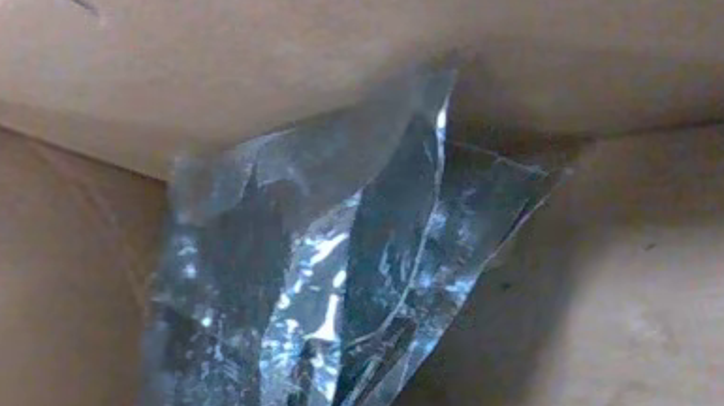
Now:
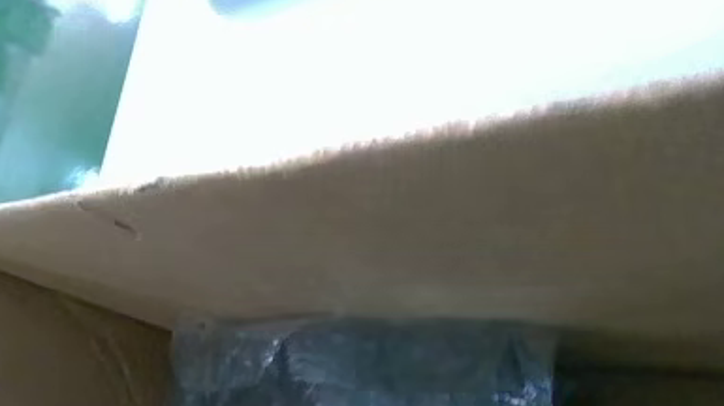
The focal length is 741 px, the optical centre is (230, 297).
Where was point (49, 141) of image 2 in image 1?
hidden
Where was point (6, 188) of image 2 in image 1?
out of view
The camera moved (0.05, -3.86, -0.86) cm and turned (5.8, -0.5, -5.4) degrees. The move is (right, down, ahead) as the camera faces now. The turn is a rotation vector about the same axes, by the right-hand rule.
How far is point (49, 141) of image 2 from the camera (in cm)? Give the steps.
In image 1: hidden, so can't triangulate
Depth by eye ≈ 240.9 cm
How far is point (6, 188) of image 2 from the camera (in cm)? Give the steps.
In image 1: out of view, so can't triangulate
Depth by eye ≈ 253.3 cm
